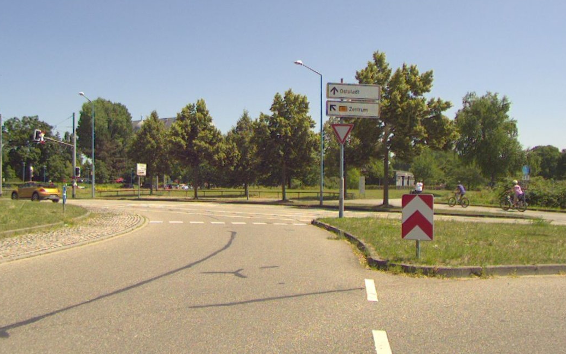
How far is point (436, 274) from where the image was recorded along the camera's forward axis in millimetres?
9127

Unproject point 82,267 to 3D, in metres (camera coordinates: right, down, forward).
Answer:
(-3.22, 1.41, 8.27)

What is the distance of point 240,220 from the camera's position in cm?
1929

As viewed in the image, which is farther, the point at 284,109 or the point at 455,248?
the point at 284,109

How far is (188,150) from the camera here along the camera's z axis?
168 feet

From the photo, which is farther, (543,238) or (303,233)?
(303,233)

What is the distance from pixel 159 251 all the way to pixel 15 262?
2.77m

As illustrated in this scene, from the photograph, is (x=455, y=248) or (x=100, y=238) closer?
(x=455, y=248)

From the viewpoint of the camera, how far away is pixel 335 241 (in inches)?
536

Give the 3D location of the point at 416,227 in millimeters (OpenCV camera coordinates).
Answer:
(2243, 831, 9678)

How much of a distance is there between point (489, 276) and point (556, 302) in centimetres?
173

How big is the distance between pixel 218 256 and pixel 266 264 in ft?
3.88

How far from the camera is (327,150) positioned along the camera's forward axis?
50.4 meters

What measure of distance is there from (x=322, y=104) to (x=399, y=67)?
19532mm

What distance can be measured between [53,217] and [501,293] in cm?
1189

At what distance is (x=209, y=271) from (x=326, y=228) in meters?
8.72

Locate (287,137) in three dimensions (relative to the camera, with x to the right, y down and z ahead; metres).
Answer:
(0.24, -3.08, 44.43)

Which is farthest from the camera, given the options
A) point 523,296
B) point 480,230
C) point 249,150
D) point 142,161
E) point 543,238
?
point 249,150

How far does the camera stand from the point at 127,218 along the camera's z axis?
58.6ft

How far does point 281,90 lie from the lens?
4561 centimetres

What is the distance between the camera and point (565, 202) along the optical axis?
40.6 metres

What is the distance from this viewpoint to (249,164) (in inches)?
1870

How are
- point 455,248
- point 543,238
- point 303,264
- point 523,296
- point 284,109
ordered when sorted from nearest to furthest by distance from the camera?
1. point 523,296
2. point 303,264
3. point 455,248
4. point 543,238
5. point 284,109
